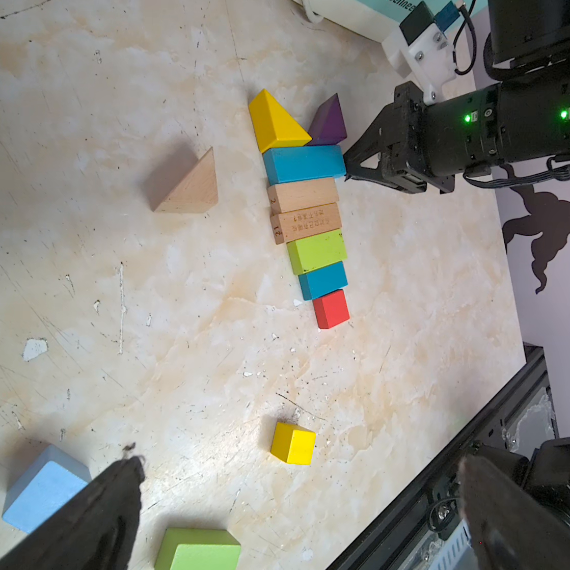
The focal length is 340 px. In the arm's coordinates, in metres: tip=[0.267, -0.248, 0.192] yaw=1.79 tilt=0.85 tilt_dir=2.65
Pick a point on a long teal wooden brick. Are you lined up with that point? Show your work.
Long teal wooden brick: pixel (302, 163)
Where the gripper would land if it went straight down: (142, 395)
Gap right in the picture ≈ 0.128 m
Gap up in the picture ≈ 0.189 m
Picture right, in the arm's axes = (cos(yaw), sin(yaw)) = (cos(1.79), sin(1.79)) = (-0.217, 0.976)
Picture up, in the arm's axes = (-sin(yaw), cos(yaw)) = (-0.976, -0.217)
Move = gap right × picture right + gap up × picture up = 0.128 × (-0.217, 0.976) + 0.189 × (-0.976, -0.217) = (-0.212, 0.084) m
Goal = tip + move = (0.267, -0.248) + (-0.212, 0.084) = (0.055, -0.164) m
Distance to move = √((-0.212)² + 0.084²) = 0.228 m
Lined up (within 0.02 m)? 0.228 ≥ 0.02, so no
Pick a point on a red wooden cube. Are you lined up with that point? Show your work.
Red wooden cube: pixel (330, 309)
Where the gripper would land if it went straight down: (142, 395)
Gap right in the picture ≈ 0.164 m
Gap up in the picture ≈ 0.062 m
Picture right, in the arm's axes = (cos(yaw), sin(yaw)) = (cos(1.79), sin(1.79)) = (-0.217, 0.976)
Picture up, in the arm's axes = (-sin(yaw), cos(yaw)) = (-0.976, -0.217)
Move = gap right × picture right + gap up × picture up = 0.164 × (-0.217, 0.976) + 0.062 × (-0.976, -0.217) = (-0.096, 0.147) m
Goal = tip + move = (0.267, -0.248) + (-0.096, 0.147) = (0.171, -0.101) m
Distance to move = √((-0.096)² + 0.147²) = 0.176 m
Lined up (within 0.02 m)? 0.176 ≥ 0.02, so no
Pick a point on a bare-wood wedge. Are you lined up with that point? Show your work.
Bare-wood wedge: pixel (187, 184)
Where the gripper would land if it went straight down: (142, 395)
Gap right in the picture ≈ 0.016 m
Gap up in the picture ≈ 0.137 m
Picture right, in the arm's axes = (cos(yaw), sin(yaw)) = (cos(1.79), sin(1.79)) = (-0.217, 0.976)
Picture up, in the arm's axes = (-sin(yaw), cos(yaw)) = (-0.976, -0.217)
Move = gap right × picture right + gap up × picture up = 0.016 × (-0.217, 0.976) + 0.137 × (-0.976, -0.217) = (-0.137, -0.014) m
Goal = tip + move = (0.267, -0.248) + (-0.137, -0.014) = (0.130, -0.262) m
Distance to move = √((-0.137)² + (-0.014)²) = 0.138 m
Lined up (within 0.02 m)? 0.138 ≥ 0.02, so no
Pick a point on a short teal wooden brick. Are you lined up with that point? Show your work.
Short teal wooden brick: pixel (322, 279)
Where the gripper would land if it went straight down: (142, 395)
Gap right in the picture ≈ 0.155 m
Gap up in the picture ≈ 0.087 m
Picture right, in the arm's axes = (cos(yaw), sin(yaw)) = (cos(1.79), sin(1.79)) = (-0.217, 0.976)
Picture up, in the arm's axes = (-sin(yaw), cos(yaw)) = (-0.976, -0.217)
Move = gap right × picture right + gap up × picture up = 0.155 × (-0.217, 0.976) + 0.087 × (-0.976, -0.217) = (-0.119, 0.132) m
Goal = tip + move = (0.267, -0.248) + (-0.119, 0.132) = (0.148, -0.116) m
Distance to move = √((-0.119)² + 0.132²) = 0.178 m
Lined up (within 0.02 m)? 0.178 ≥ 0.02, so no
